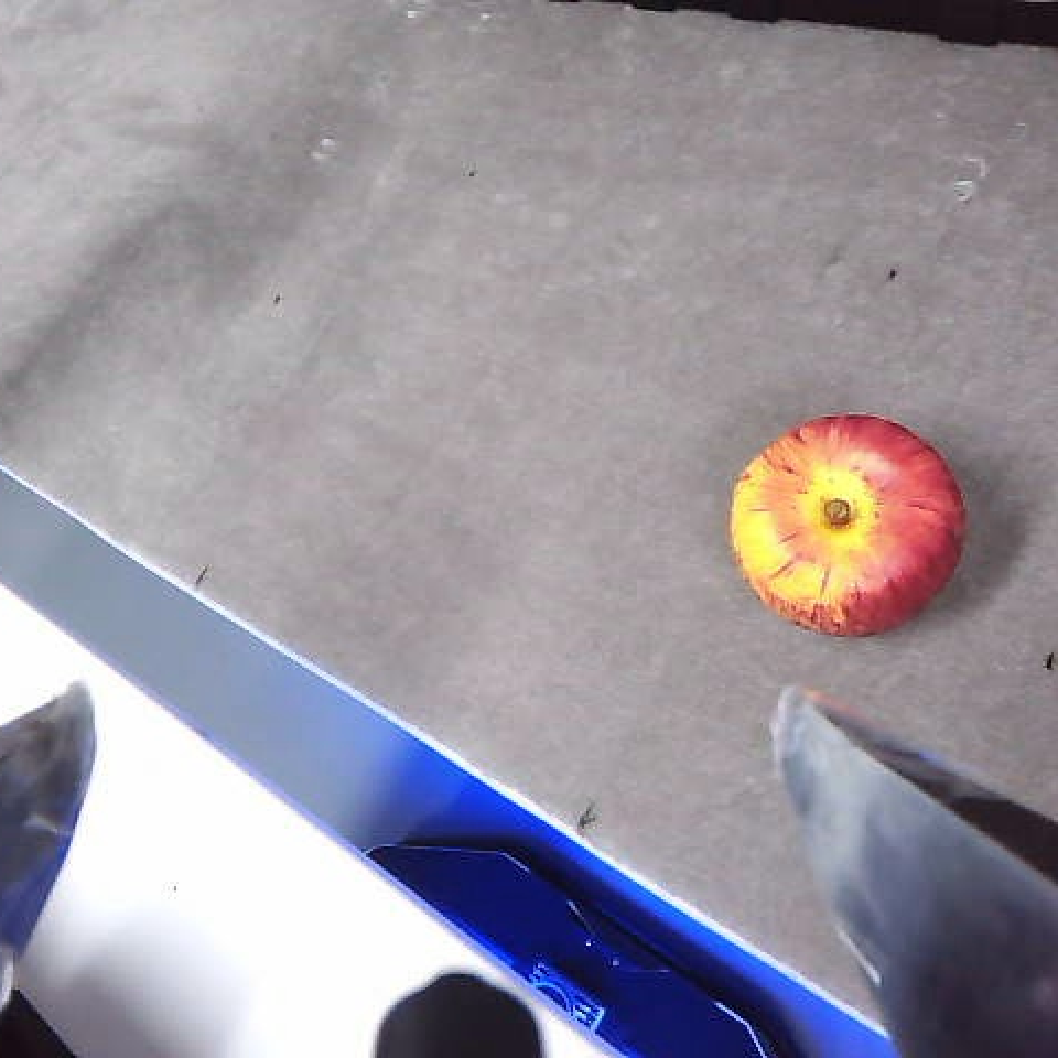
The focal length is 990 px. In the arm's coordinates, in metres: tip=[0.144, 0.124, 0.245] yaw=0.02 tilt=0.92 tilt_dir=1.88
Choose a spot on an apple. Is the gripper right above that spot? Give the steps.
Apple: pixel (849, 508)
Going straight down, the gripper lands at: (684, 929)
Error right in the picture: about 0.071 m
Error up in the picture: about 0.113 m
Picture right, in the arm's axes = (cos(yaw), sin(yaw)) = (cos(0.02), sin(0.02)) = (1.000, 0.020)
Picture up, in the arm's axes = (-sin(yaw), cos(yaw)) = (-0.020, 1.000)
Move = error right * picture right + error up * picture up = 0.071 * (1.000, 0.020) + 0.113 * (-0.020, 1.000) = (0.069, 0.114) m
Goal = tip + move = (0.144, 0.124) + (0.069, 0.114) = (0.213, 0.238) m
Length of the move = sqrt(0.069^2 + 0.114^2) = 0.133 m
Lined up (within 0.02 m)? 0.133 >= 0.02, so no
